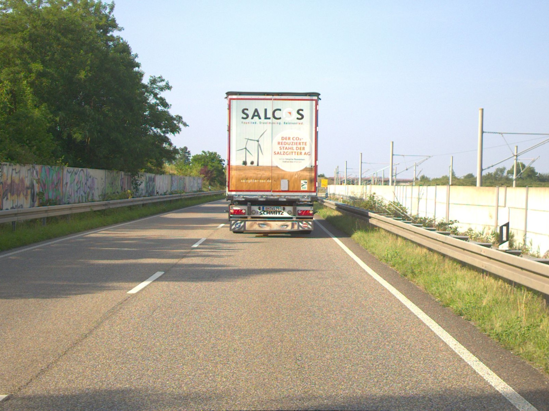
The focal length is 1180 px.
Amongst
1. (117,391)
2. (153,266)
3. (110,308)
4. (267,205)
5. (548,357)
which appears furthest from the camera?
(267,205)

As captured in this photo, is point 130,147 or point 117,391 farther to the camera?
point 130,147

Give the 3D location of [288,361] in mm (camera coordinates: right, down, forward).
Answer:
(116, 1336, 10126)

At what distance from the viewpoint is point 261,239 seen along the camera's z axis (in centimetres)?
3133

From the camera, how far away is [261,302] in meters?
15.0

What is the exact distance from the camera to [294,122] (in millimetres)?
31864

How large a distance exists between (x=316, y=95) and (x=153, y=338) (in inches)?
824

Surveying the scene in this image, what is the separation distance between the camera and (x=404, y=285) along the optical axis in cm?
1774

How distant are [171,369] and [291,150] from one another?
22280 mm

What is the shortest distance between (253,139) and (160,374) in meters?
22.6

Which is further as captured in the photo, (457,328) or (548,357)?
(457,328)

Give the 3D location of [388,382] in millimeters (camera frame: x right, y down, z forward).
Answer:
(890, 1364, 9128)

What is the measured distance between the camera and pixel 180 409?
792 cm

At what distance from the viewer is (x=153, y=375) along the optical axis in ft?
30.7

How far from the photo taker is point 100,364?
32.5 feet

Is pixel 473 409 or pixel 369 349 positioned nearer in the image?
pixel 473 409

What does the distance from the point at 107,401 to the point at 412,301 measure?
7.58 meters

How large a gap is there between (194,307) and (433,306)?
299 cm

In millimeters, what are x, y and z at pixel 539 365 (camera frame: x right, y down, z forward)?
(2238, 1350, 9919)

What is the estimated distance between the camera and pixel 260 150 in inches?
1255

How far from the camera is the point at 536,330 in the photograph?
10.9 metres

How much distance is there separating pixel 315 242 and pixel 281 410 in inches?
851

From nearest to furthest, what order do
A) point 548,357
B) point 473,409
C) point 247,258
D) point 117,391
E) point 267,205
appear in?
point 473,409 < point 117,391 < point 548,357 < point 247,258 < point 267,205
